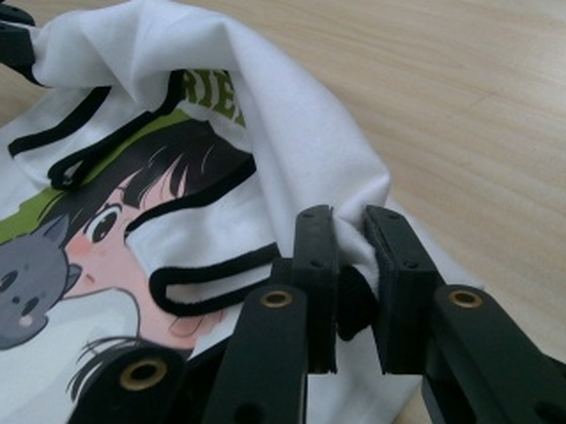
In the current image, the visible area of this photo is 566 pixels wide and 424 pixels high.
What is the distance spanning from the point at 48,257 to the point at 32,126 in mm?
127

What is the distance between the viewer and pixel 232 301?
162mm

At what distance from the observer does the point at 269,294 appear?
0.231 feet

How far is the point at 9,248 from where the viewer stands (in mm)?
225

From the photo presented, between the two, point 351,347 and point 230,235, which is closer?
point 351,347

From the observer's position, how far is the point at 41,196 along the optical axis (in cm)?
24.1

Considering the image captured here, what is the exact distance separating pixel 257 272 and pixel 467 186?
98 millimetres

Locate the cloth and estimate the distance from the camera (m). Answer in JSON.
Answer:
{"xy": [308, 133], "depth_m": 0.134}

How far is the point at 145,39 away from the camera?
0.21m

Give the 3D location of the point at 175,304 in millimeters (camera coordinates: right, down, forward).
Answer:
(-46, 40, 169)

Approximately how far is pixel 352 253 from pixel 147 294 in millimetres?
118

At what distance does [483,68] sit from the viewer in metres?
0.19

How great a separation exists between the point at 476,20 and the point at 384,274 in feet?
0.67

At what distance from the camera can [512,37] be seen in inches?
7.78

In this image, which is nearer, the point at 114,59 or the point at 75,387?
the point at 75,387

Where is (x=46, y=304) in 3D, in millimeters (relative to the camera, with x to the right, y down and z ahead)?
(-114, 45, 195)

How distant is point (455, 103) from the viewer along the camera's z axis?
0.613ft

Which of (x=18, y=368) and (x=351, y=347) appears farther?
(x=18, y=368)
